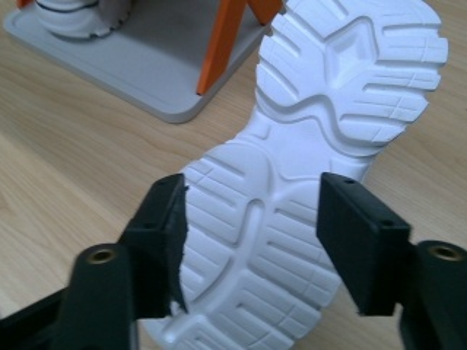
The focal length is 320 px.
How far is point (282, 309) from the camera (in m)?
0.147
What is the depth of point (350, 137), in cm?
14.9
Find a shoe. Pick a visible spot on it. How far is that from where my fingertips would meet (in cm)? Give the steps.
Where the fingertips would meet: pixel (250, 193), depth ≈ 11.2 cm
Shoe: pixel (76, 18), depth ≈ 29.6 cm
Forward = object depth − fingertip depth = 29.6 − 11.2 = 18.4 cm
Right of the fingertips ≈ -14.9 cm
Down from the fingertips ≈ -15.4 cm
Straight-line distance = √(forward² + right² + down²) = √(18.4² + (-14.9)² + (-15.4)²) = 28.2 cm
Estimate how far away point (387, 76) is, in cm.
14.8
